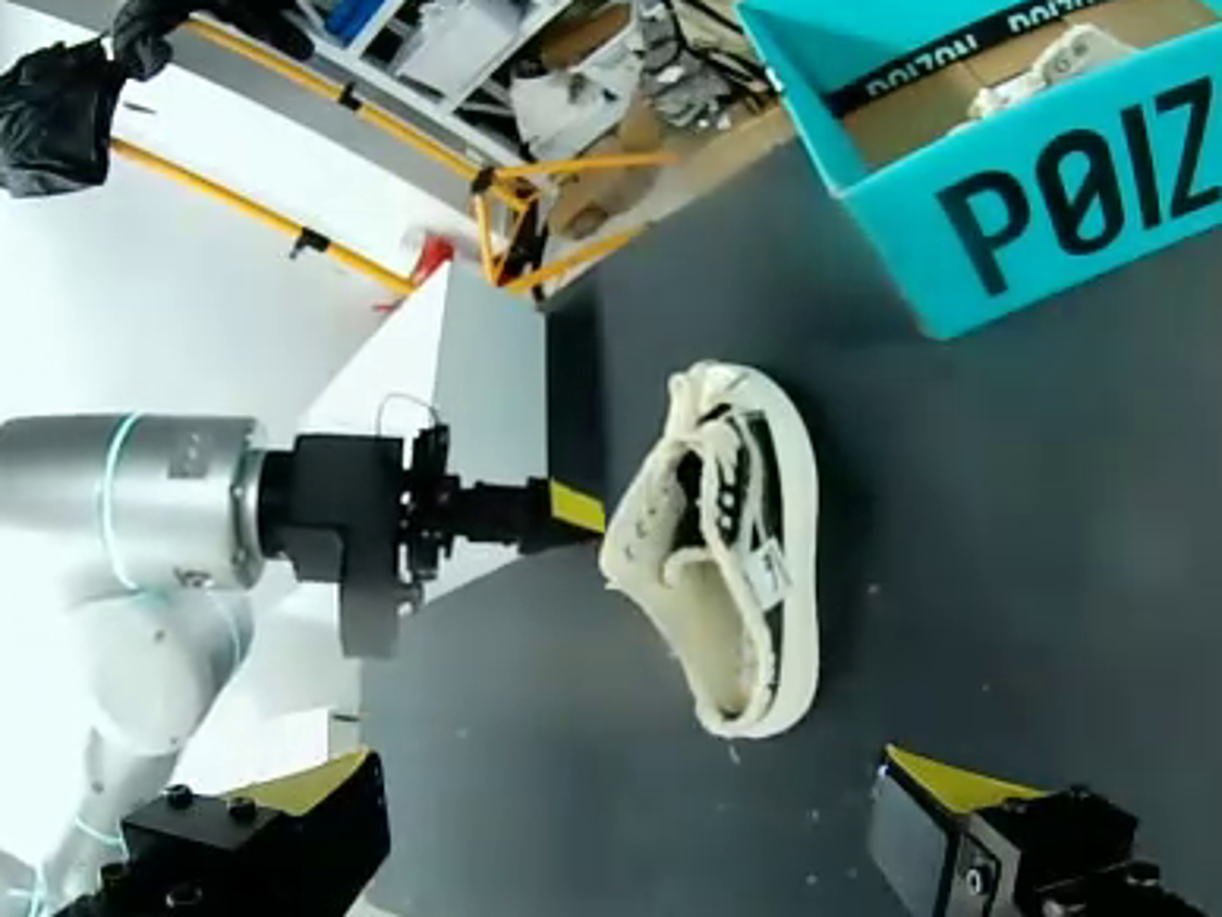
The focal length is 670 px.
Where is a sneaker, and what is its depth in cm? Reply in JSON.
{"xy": [710, 540], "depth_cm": 38.1}
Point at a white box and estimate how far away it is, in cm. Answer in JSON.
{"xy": [458, 42], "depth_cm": 166.6}
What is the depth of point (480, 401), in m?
0.609
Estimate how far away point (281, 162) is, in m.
1.756
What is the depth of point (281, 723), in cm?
136.3
